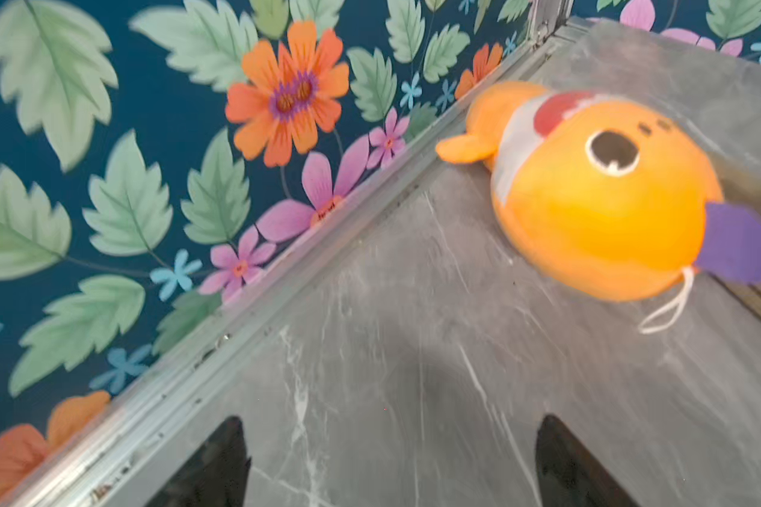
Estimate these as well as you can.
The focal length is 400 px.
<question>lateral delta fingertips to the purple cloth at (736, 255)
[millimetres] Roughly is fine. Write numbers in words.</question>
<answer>one hundred fifty-two millimetres right</answer>
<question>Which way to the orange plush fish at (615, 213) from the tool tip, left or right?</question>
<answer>right</answer>
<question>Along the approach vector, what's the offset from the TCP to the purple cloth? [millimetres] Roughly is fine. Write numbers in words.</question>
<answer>ninety millimetres</answer>
